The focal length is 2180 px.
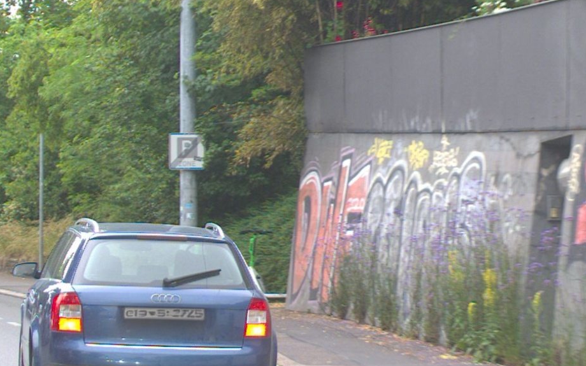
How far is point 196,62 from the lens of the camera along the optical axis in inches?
1540

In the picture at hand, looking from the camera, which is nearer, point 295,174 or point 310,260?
point 310,260

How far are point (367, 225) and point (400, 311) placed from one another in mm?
2334

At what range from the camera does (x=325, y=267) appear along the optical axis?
30000 mm

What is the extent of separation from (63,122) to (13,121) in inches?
202

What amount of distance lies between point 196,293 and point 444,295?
9.99m

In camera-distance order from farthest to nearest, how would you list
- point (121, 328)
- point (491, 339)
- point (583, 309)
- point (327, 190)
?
point (327, 190)
point (491, 339)
point (583, 309)
point (121, 328)

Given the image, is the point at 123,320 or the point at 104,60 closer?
the point at 123,320

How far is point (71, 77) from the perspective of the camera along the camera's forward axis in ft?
145

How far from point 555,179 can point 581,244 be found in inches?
56.5

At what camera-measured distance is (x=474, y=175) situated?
936 inches

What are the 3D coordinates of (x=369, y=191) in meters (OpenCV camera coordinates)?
(0.99, 0.12, 28.43)

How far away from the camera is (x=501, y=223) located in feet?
72.9

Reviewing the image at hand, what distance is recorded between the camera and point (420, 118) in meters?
26.5

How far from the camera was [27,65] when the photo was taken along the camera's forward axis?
54.2 meters

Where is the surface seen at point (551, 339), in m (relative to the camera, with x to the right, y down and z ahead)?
(2.36, 1.42, 19.89)

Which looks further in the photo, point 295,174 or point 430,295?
point 295,174

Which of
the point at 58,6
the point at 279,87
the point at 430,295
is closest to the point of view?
the point at 430,295

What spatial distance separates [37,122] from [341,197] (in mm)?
22842

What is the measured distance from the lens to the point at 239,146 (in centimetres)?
3602

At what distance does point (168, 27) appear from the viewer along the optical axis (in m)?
38.6

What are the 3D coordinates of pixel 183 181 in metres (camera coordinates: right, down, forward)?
(-1.82, -0.04, 36.47)

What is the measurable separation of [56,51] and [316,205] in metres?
14.6
